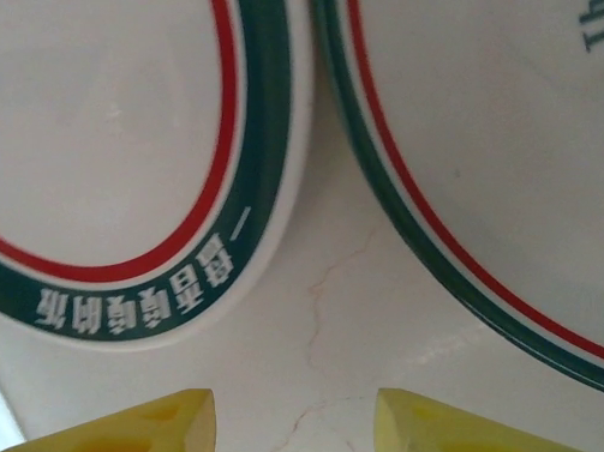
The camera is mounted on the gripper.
(1) Depth of the spot at pixel <185, 381> from the viewer? Tell me briefly.
Solution: 17.1 cm or so.
(2) How far from the camera would you say the spot at pixel <281, 25> is? Tell me briefly.
Solution: 9.6 cm from the camera.
(3) Answer this for the image: the spot at pixel <19, 368> closer to the camera than the spot at pixel <428, 22>? Answer yes or no.
Solution: No.
(4) How far back from the lens is the spot at pixel <73, 44>? Tell me briefly.
Solution: Roughly 12.7 cm from the viewpoint.
(5) How far is the spot at pixel <530, 390> from the spot at pixel <281, 25>? Tell me briefly.
Solution: About 10.9 cm.
(6) The spot at pixel <19, 368> from the spot at pixel <185, 381>, distance? Tell me briefly.
Solution: Straight line: 9.4 cm.
(7) nearer the camera? the spot at pixel <530, 390> or the spot at pixel <430, 196>
Answer in a sentence.
Solution: The spot at pixel <430, 196> is closest.
